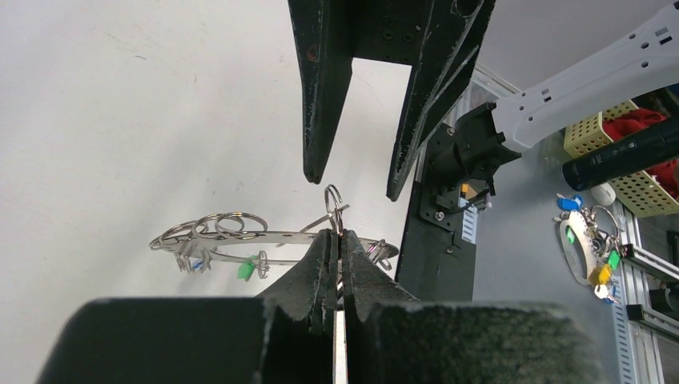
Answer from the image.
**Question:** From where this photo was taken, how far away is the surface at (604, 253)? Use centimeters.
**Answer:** The surface at (604, 253) sits 68.3 centimetres from the camera.

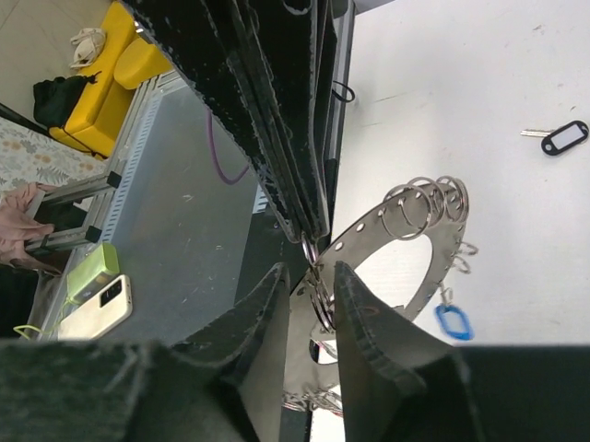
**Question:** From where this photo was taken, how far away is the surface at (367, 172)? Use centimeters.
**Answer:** The surface at (367, 172) sits 50.7 centimetres from the camera.

